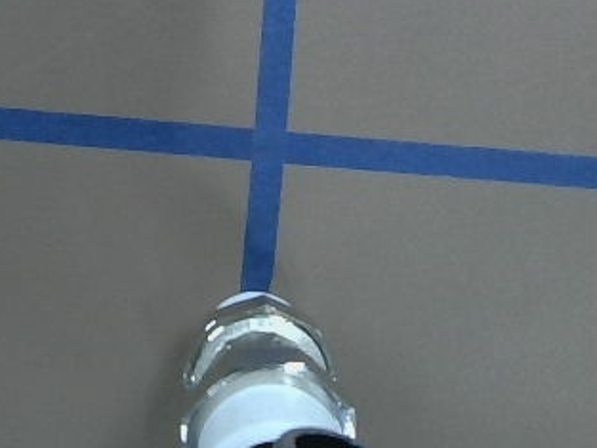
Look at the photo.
[request] How far away does the point at (105, 134) sit from the point where this was shot? Tell me briefly.
[reply] Roughly 266 mm.
[request] From where this photo was taken, how far away is the point at (435, 237)? Tell me briefly.
[reply] Roughly 279 mm.
[request] Guess how far the point at (481, 27) is from the lens. Tell me briefly.
[reply] Looks like 268 mm.
[request] Tell me if the point at (256, 225) is beyond 500 mm from the camera. Write 1 for yes and 0 for no.
[reply] 0
[request] Find the distance between the point at (226, 277) and the camera. Tell me briefly.
[reply] Depth: 277 mm.
[request] Less than 100 mm between the lens and the point at (487, 35)? Write 1 for yes and 0 for no.
[reply] 0
